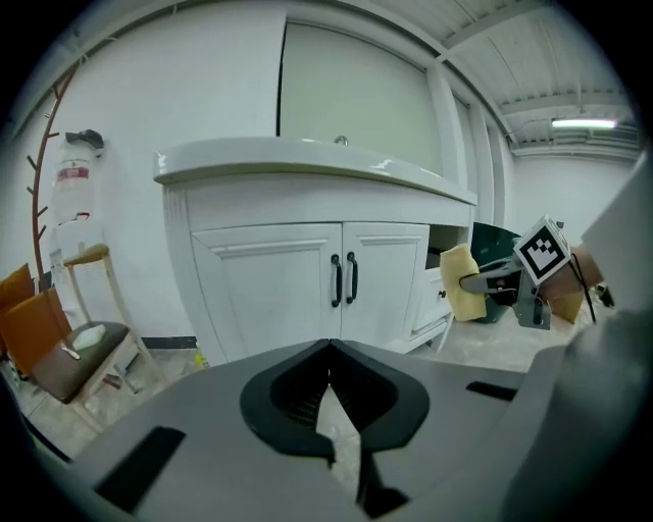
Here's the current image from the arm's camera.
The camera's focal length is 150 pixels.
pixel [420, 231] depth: 40 centimetres
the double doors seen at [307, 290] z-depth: 32 centimetres
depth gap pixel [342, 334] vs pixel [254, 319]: 9 centimetres
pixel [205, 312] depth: 25 centimetres
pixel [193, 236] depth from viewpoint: 22 centimetres
